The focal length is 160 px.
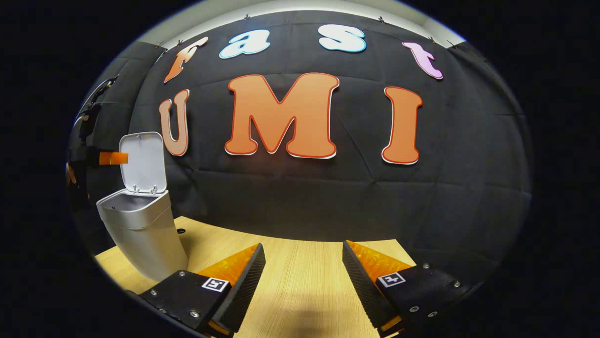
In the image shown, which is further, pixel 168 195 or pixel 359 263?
pixel 168 195

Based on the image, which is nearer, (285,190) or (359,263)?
(359,263)

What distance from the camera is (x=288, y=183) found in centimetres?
49.6

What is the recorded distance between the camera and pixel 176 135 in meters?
0.480

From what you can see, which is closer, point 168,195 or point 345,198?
point 168,195

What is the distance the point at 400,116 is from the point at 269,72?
44.4 centimetres

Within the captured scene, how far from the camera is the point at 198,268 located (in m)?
0.314

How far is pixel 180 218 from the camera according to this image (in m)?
0.596

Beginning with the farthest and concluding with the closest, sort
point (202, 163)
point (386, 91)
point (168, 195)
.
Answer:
point (202, 163) → point (386, 91) → point (168, 195)

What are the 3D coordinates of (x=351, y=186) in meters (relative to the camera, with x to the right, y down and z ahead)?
(0.165, 0.061, 0.482)

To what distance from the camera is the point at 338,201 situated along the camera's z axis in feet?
1.649

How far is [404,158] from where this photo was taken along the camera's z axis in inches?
17.29

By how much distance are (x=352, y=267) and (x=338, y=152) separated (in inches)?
15.29

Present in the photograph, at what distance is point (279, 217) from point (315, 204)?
0.143m

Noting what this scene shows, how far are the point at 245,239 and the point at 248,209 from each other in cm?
14.9

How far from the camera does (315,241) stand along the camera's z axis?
56.8 cm

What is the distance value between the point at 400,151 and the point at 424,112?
20.0cm

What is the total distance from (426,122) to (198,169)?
2.814 ft

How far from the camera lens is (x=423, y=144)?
0.419m

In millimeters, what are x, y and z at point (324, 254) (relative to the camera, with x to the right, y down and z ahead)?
(91, 345, 485)

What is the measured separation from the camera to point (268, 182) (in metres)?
0.503

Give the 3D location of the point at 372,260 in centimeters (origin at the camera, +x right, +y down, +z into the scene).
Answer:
(5.8, 8.0, 9.4)

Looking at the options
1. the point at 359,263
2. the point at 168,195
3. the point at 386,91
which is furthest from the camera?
the point at 386,91
